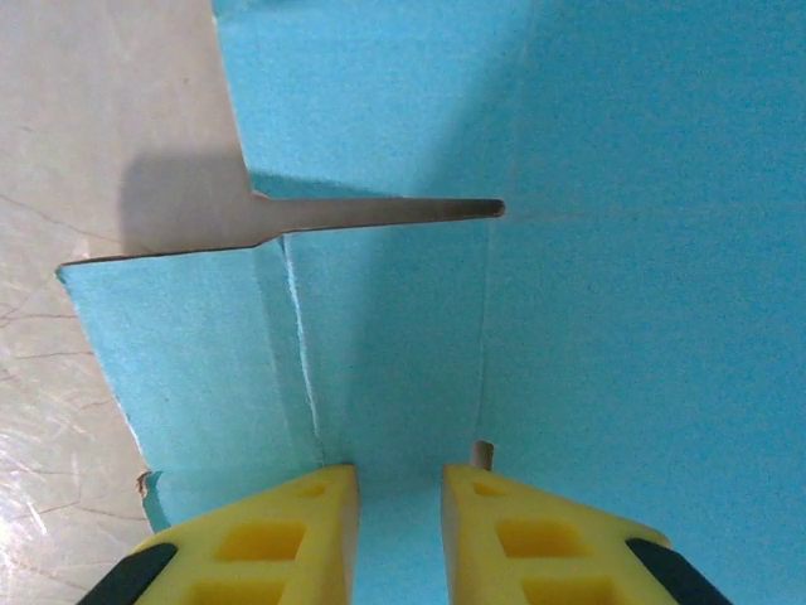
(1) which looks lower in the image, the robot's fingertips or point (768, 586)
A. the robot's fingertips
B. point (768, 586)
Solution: B.
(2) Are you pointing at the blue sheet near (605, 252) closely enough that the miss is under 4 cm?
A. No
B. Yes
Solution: A.
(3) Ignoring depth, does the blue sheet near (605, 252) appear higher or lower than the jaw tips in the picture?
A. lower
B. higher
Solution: B.
